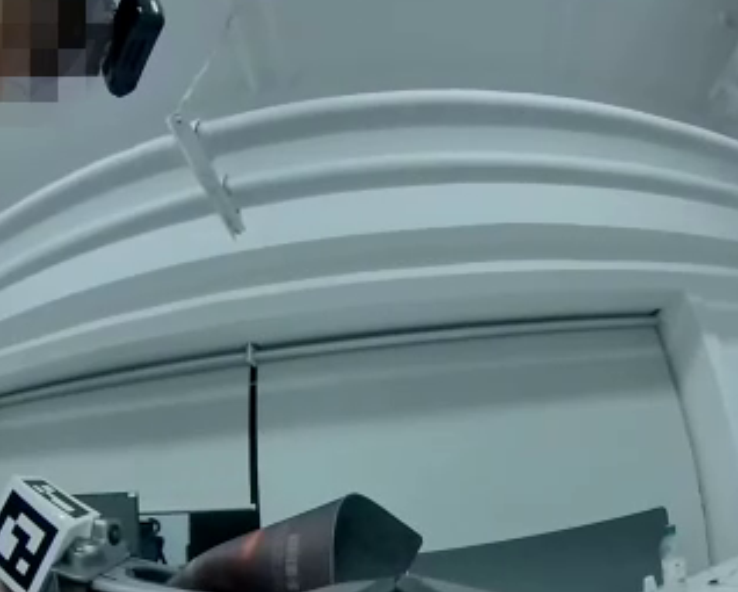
I'm wondering how far the spot at pixel column 400, row 458 is from the spot at pixel column 393, row 500. Report lengths in m. Number only.

0.15

Is it more than 2 metres from the camera to the spot at pixel column 558, row 430? Reply YES or NO.

NO.

The spot at pixel column 393, row 500 and the spot at pixel column 585, row 272: how much farther off is the second one in m? Number only.

0.21

Tell me the distance between the camera and the spot at pixel column 462, row 279. Report lengths in m. Number only.

1.26

Looking at this photo, what's the depth of the spot at pixel column 400, row 458 in m? Number only.

1.12

What's the distance to the spot at pixel column 465, row 518 from the camera position in m? Number only.

0.98

For this image, determine the depth of the spot at pixel column 641, row 117. Report lengths in m. Number only.

0.88

